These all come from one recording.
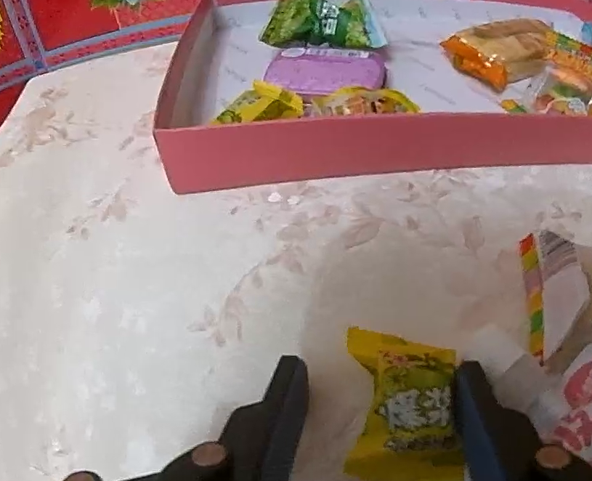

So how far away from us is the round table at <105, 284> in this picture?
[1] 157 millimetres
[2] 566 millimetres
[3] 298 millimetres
[1]
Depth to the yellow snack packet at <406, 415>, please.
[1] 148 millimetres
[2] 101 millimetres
[2]
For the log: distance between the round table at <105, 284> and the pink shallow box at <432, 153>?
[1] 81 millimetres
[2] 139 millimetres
[2]
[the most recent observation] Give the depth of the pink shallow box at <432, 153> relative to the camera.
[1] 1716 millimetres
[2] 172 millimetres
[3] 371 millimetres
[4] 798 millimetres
[2]
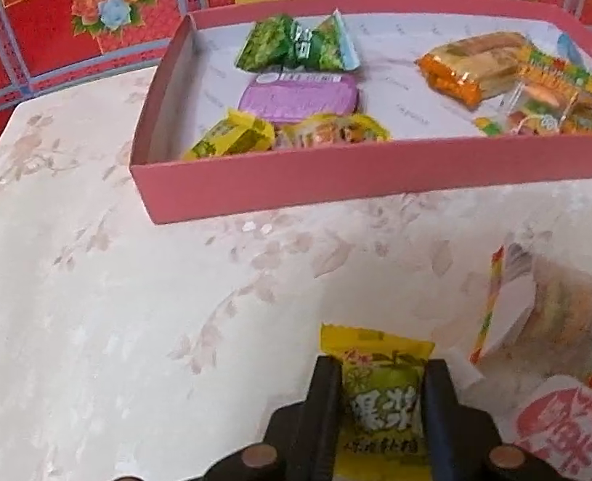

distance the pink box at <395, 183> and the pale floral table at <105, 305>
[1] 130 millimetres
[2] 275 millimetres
[1]
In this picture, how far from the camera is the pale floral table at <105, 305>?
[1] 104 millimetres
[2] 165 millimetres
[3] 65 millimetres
[2]
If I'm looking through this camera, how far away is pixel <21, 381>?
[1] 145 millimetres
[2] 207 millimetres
[1]
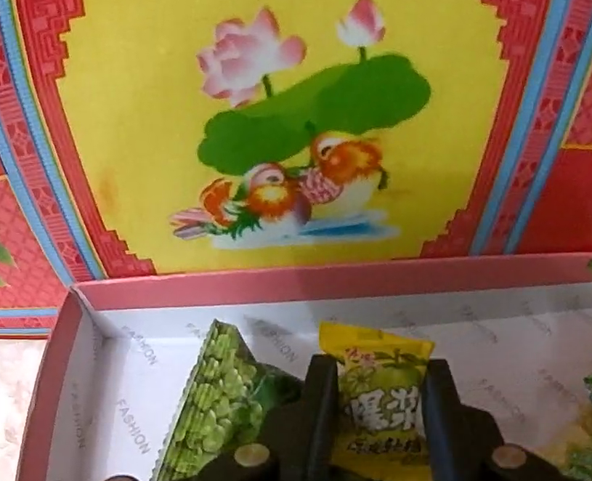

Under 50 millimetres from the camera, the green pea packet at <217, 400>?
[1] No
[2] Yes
[1]
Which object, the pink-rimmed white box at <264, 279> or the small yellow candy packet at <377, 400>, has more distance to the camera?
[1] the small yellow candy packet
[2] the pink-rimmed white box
[2]
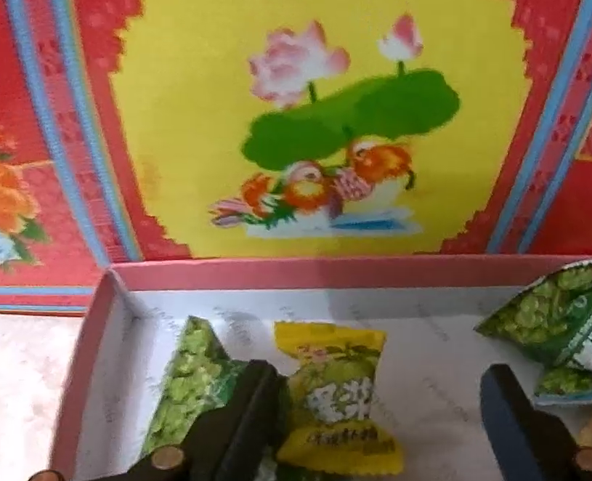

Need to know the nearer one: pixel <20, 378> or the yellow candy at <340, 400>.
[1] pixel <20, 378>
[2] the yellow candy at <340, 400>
[2]
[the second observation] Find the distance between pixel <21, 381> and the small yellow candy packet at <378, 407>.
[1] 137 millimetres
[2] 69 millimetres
[1]
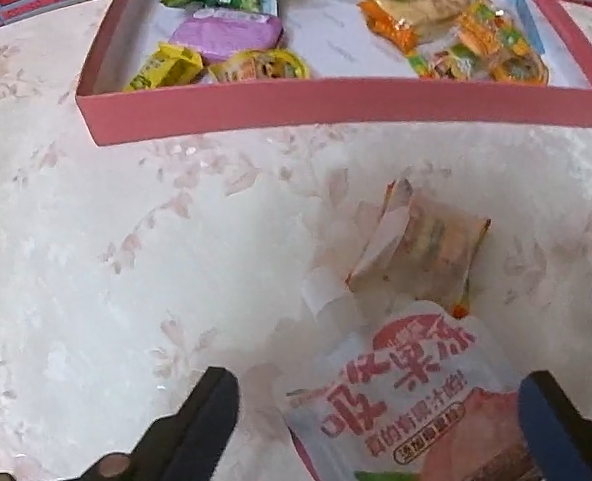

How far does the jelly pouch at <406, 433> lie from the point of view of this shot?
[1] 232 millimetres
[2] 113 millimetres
[2]
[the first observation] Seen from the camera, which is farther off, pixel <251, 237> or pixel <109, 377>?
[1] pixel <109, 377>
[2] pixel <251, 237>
[2]
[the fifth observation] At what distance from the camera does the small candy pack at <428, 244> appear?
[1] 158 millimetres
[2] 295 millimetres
[1]
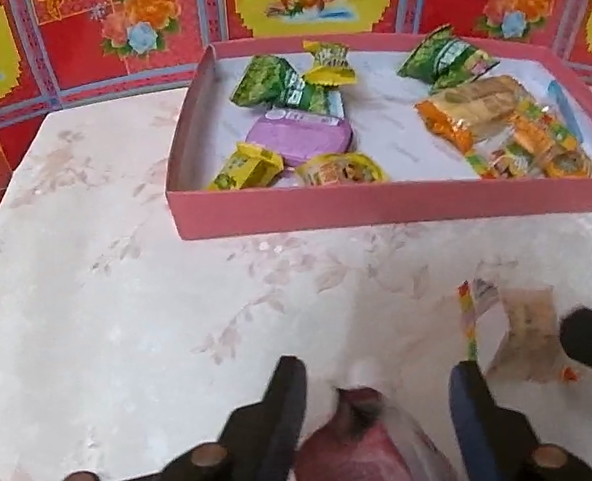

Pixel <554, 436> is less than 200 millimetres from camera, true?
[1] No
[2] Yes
[2]
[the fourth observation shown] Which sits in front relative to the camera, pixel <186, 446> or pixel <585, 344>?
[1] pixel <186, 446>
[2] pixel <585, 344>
[1]
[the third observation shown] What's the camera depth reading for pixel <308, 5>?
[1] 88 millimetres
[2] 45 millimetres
[1]
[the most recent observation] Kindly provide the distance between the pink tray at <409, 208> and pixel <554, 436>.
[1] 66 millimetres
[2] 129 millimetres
[2]
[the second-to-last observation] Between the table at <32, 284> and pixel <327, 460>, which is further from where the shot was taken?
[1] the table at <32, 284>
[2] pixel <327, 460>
[1]
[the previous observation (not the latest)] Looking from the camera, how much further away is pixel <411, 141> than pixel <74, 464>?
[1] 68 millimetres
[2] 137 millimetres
[1]
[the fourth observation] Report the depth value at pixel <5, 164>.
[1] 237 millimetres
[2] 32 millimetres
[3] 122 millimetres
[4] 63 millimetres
[3]
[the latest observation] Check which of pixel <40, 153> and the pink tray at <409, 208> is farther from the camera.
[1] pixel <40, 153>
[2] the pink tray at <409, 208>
[1]
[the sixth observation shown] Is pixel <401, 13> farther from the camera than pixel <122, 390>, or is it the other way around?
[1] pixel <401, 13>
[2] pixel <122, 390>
[1]
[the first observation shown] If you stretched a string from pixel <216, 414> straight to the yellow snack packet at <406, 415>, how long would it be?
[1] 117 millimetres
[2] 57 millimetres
[2]
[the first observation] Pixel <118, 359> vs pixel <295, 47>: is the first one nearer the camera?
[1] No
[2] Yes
[2]
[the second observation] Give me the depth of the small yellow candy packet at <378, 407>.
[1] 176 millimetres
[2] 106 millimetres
[2]
